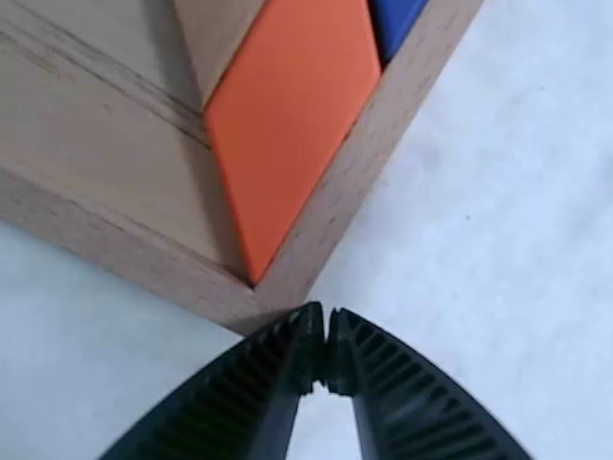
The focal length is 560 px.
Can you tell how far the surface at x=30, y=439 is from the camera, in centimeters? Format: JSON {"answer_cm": 12.4}
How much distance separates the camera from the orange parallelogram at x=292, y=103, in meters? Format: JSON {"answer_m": 0.106}
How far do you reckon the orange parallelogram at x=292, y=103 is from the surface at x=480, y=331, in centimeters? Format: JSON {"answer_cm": 6.8}
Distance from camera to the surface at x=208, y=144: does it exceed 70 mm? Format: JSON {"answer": true}
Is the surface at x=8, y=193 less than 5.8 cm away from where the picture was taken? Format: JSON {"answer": false}
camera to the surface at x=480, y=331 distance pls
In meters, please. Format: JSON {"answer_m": 0.130}
